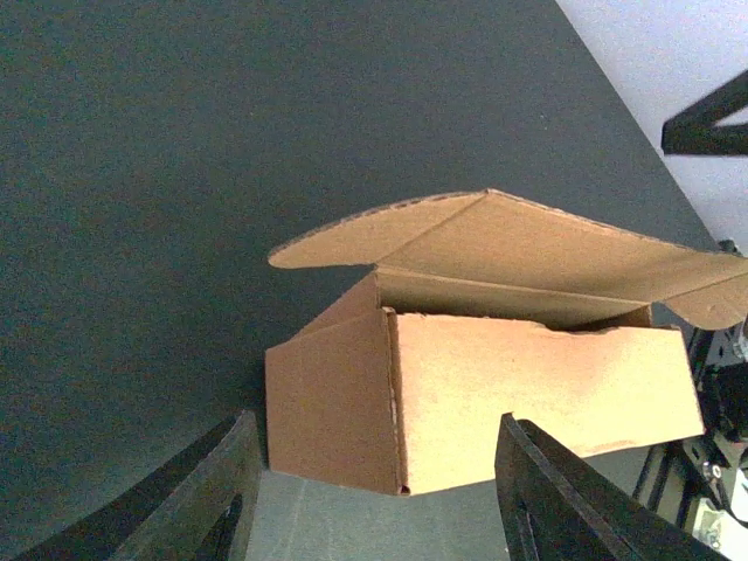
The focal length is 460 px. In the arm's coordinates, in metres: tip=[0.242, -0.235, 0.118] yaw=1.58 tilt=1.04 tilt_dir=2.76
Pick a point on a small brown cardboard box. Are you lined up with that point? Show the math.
Small brown cardboard box: pixel (390, 392)
Going straight down, the gripper lands at: (222, 476)
Offset right in the image ≈ 0.017 m
Offset up in the image ≈ 0.018 m
Image right, in the arm's axes = (cos(yaw), sin(yaw)) = (cos(1.58), sin(1.58)) = (-0.009, 1.000)
Image up, in the arm's axes = (-sin(yaw), cos(yaw)) = (-1.000, -0.009)
Move = offset right * image right + offset up * image up = 0.017 * (-0.009, 1.000) + 0.018 * (-1.000, -0.009) = (-0.018, 0.017) m
Goal = tip + move = (0.242, -0.235) + (-0.018, 0.017) = (0.224, -0.218) m
Length of the move = sqrt((-0.018)^2 + 0.017^2) = 0.025 m
Lined up (within 0.02 m)? 0.025 >= 0.02, so no
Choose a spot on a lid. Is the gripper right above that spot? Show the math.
Lid: pixel (489, 236)
Going straight down, the gripper lands at: (222, 476)
Offset right in the image ≈ 0.026 m
Offset up in the image ≈ 0.054 m
Image right, in the arm's axes = (cos(yaw), sin(yaw)) = (cos(1.58), sin(1.58)) = (-0.009, 1.000)
Image up, in the arm's axes = (-sin(yaw), cos(yaw)) = (-1.000, -0.009)
Move = offset right * image right + offset up * image up = 0.026 * (-0.009, 1.000) + 0.054 * (-1.000, -0.009) = (-0.054, 0.026) m
Goal = tip + move = (0.242, -0.235) + (-0.054, 0.026) = (0.188, -0.209) m
Length of the move = sqrt((-0.054)^2 + 0.026^2) = 0.060 m
Lined up (within 0.02 m)? 0.060 >= 0.02, so no
